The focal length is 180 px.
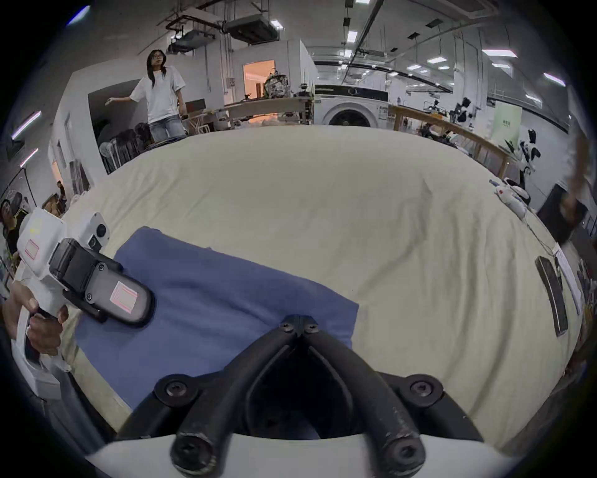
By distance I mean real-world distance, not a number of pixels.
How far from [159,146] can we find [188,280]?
1113 mm

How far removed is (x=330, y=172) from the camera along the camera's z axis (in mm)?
304

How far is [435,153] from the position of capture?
19.42 inches

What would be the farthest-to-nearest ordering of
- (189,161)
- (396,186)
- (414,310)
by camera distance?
(189,161)
(396,186)
(414,310)

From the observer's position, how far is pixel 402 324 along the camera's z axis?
0.113 meters

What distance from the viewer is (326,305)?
0.164 m

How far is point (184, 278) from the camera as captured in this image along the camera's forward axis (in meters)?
0.190

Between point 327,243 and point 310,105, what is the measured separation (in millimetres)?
1540

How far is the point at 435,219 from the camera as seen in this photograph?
20.1 centimetres

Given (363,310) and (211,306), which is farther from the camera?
(211,306)

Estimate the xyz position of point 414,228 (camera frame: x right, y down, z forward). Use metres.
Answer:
(0.145, -0.014, 0.191)

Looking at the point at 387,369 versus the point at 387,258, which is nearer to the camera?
the point at 387,369

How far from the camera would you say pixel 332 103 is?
108.5cm

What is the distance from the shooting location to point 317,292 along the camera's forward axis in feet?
0.560

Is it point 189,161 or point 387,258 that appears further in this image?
point 189,161

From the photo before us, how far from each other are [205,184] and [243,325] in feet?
0.861

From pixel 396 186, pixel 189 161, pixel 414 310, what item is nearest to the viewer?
pixel 414 310

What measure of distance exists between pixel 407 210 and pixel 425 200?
61mm

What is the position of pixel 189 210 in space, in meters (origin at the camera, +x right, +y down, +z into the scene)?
(-0.168, -0.044, 0.238)

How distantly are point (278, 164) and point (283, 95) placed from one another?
56.56 inches

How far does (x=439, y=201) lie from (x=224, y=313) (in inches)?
14.03

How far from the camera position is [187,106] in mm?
3359

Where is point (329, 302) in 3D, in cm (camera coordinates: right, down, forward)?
(3.1, 6.2, 16.6)
